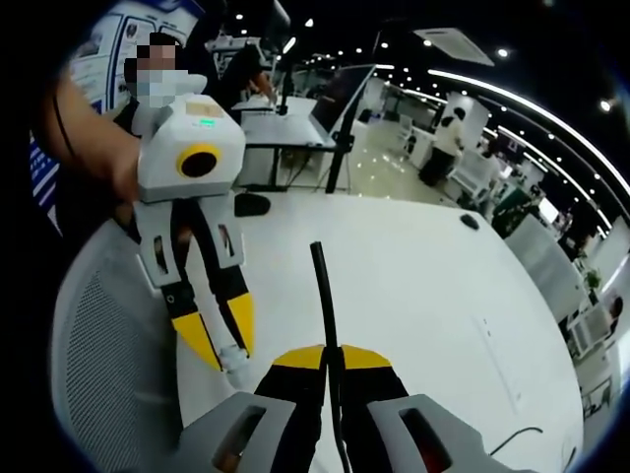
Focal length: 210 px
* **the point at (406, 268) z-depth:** 44.2 cm
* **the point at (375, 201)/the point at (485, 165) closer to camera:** the point at (375, 201)
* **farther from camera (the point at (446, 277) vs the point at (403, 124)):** the point at (403, 124)
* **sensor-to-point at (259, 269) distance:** 35.3 cm
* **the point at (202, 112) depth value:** 9.0 cm
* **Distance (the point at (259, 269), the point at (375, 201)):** 42.8 cm
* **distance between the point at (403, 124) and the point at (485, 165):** 251.9 cm
